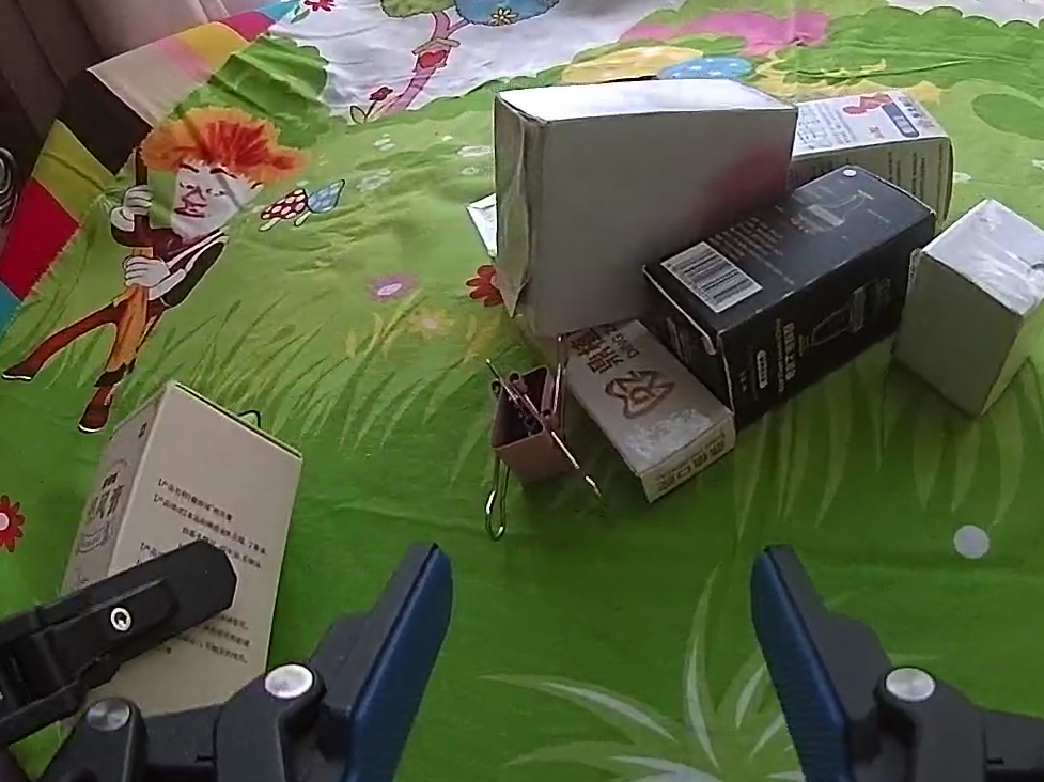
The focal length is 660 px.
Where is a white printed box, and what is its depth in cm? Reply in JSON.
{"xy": [888, 140], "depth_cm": 20.0}
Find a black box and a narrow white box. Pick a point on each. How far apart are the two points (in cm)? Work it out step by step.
Black box: at (789, 284), depth ≈ 16.5 cm
Narrow white box: at (650, 401), depth ≈ 18.2 cm
Offset across the image ≈ 4.7 cm
Depth offset = 18.2 − 16.5 = 1.7 cm
Straight-line distance = √(offset across the image² + depth offset²) = √(4.7² + 1.7²) = 5.0 cm
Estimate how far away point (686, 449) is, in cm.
17.1
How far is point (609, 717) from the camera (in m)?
0.143
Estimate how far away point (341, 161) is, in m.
0.388
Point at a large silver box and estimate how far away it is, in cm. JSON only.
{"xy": [636, 199], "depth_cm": 17.8}
